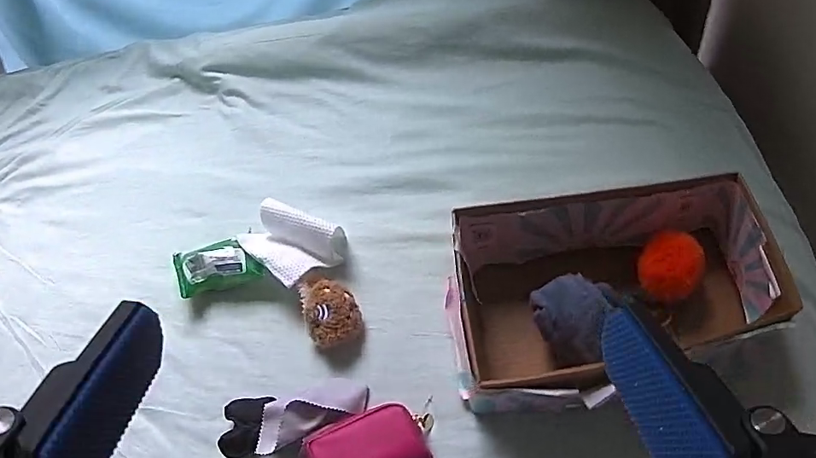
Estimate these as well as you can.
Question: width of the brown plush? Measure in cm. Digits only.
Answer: 5.3

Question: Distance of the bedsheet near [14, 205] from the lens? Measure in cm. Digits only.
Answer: 67.9

